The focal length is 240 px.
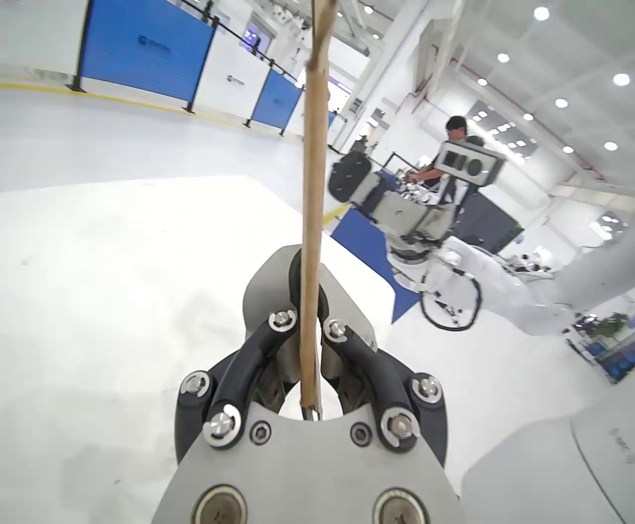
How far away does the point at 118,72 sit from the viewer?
7.418ft

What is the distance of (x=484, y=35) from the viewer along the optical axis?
410.1 centimetres

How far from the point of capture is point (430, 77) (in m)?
5.689

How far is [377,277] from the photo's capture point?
2.336ft

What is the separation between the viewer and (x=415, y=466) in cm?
5.2

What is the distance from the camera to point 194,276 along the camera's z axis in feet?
1.170

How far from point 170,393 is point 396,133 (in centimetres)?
759.1

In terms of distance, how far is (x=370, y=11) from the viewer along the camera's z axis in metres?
4.911

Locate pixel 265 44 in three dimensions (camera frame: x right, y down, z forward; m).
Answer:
(-0.948, -4.876, 4.899)

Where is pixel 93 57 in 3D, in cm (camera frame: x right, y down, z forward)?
(-205.1, -200.7, 198.8)

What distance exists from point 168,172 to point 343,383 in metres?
2.274

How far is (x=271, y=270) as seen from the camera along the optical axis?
0.115 metres

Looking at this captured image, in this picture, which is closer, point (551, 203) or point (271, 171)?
point (271, 171)

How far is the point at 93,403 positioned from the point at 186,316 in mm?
127

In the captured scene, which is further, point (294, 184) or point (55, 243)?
point (294, 184)

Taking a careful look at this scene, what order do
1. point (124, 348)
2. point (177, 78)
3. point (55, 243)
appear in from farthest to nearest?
point (177, 78) > point (55, 243) > point (124, 348)

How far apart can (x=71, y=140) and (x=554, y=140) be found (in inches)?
333.36
